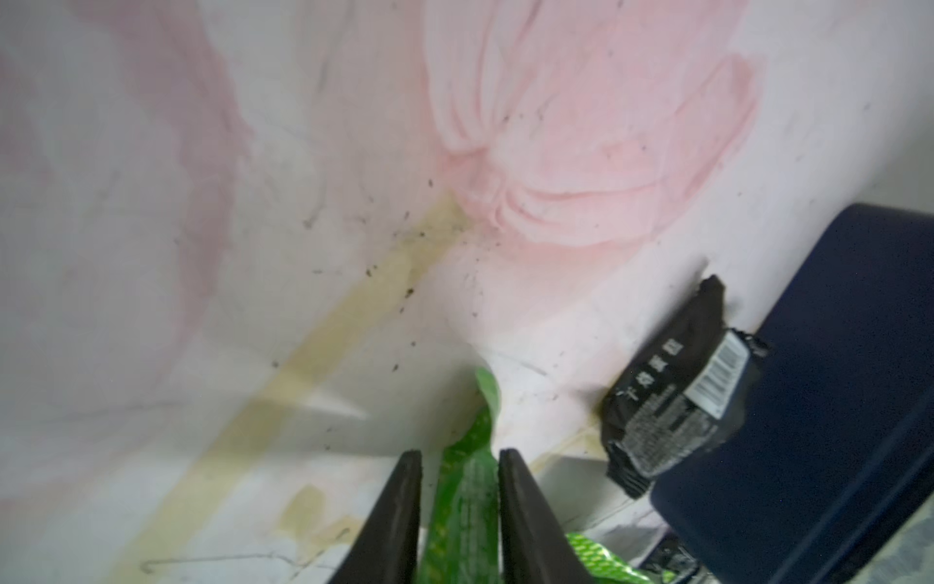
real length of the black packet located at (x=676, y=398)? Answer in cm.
7 cm
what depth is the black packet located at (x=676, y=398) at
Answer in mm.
121 mm
